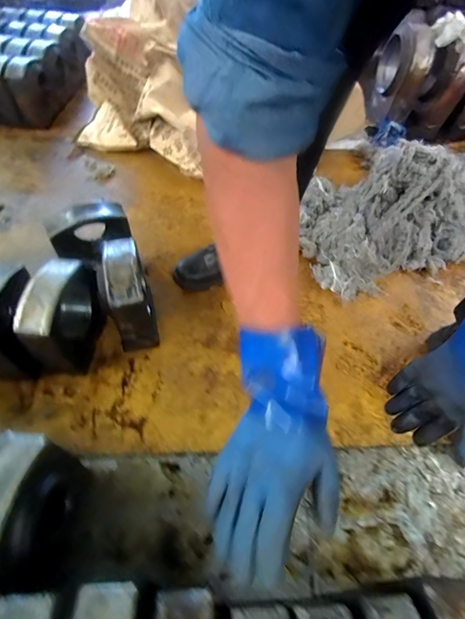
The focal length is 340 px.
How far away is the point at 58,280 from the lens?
58.4 centimetres

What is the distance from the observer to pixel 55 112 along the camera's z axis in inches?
55.24

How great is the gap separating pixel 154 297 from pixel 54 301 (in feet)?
0.864

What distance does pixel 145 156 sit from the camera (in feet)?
3.754

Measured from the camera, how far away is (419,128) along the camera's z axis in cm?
129.1

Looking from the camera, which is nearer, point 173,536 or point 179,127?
point 173,536

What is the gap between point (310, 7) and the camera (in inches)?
7.58

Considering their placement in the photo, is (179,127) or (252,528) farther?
(179,127)

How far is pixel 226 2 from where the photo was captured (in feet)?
0.673

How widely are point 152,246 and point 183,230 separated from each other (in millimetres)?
107

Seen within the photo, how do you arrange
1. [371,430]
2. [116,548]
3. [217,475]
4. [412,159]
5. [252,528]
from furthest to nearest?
[412,159] > [371,430] > [116,548] > [217,475] > [252,528]

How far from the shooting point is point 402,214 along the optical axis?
87.9cm

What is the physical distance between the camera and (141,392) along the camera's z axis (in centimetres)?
65.7

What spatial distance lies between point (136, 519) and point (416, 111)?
154.2 centimetres

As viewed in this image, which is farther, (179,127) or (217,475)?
(179,127)

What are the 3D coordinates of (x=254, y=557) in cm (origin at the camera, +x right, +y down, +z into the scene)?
(2.0, 21.9, 29.8)

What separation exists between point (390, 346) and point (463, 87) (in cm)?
112.0

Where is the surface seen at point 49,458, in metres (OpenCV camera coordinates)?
(-0.233, 0.190, 0.430)

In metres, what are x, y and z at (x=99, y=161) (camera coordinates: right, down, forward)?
(-0.440, -0.489, 1.117)

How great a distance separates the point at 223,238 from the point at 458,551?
25.17 inches

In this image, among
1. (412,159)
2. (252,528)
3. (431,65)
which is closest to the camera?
(252,528)

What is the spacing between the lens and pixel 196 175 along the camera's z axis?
1.051 metres

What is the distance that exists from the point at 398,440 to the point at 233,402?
12.67 inches
